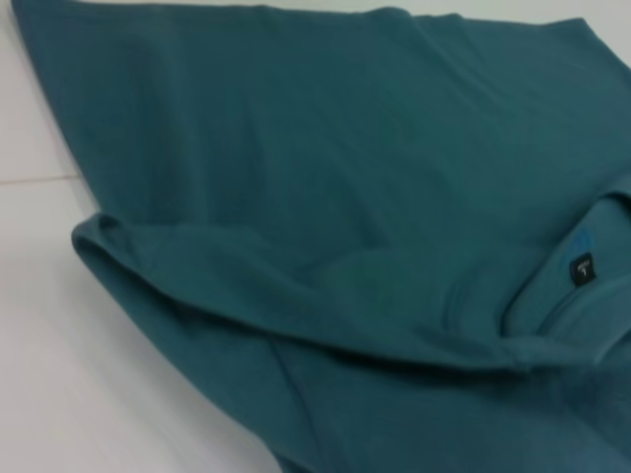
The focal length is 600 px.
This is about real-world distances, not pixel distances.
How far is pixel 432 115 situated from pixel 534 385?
0.22 metres

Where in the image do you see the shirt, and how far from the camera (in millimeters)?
(345, 197), 340 millimeters

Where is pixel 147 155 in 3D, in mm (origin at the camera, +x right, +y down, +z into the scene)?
(-87, -46, 324)

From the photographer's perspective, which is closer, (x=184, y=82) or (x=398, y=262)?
(x=398, y=262)

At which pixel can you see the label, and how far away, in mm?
(582, 269), 339 mm

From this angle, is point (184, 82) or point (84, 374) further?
point (184, 82)

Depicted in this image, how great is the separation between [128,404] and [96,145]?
0.503 ft

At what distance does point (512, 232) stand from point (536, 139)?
4.70 inches

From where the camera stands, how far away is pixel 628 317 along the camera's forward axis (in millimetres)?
314

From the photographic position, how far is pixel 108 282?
10.17 inches

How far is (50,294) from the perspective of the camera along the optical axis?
0.25 meters

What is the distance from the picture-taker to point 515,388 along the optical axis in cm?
27.2

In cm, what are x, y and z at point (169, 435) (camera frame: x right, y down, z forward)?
(-5.2, 7.2, 22.3)

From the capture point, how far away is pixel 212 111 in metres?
0.37

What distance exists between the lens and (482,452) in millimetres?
245

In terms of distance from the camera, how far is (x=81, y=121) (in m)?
0.33

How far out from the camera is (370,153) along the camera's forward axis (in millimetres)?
377

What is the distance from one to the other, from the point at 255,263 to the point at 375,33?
0.29 m
